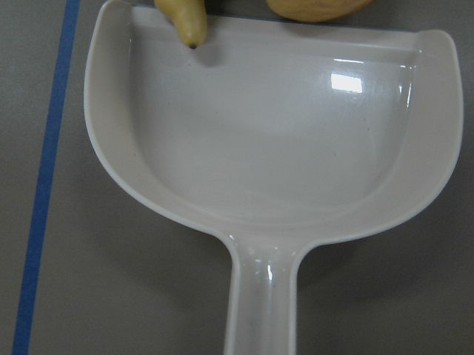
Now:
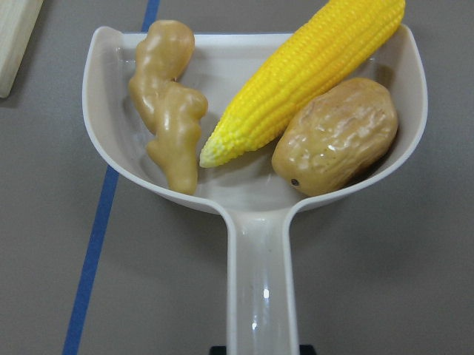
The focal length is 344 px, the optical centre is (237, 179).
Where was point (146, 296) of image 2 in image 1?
[92, 311]
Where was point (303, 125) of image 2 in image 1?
moved
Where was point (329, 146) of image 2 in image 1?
moved
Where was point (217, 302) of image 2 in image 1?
[169, 311]
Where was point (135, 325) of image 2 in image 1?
[83, 343]
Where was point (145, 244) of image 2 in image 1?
[87, 256]
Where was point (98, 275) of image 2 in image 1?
[38, 294]
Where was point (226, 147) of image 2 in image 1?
moved
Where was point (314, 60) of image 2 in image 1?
moved
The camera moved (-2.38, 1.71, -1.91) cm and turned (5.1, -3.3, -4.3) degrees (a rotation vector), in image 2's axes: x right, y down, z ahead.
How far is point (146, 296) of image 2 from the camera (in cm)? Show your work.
In image 1: (92, 311)
Lens distortion: small
Without the rotation = (92, 311) rotated by (-5.1, 3.3, 4.3) degrees = (99, 333)
Disparity in x = 99 − 146 = -47 px
Pixels from centre = 99 − 237 = -138 px
Depth = (focal length × move right − pixels from centre × move ahead) / disparity = (344 × (-2.38) − (-138) × (-1.91)) / (-47) = (-818.72 − 263.58) / (-47) = -1082.3 / (-47) = 23.0 cm
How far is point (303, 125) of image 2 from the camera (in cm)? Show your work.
In image 1: it moved, so can't triangulate
Depth ≈ 20.5 cm
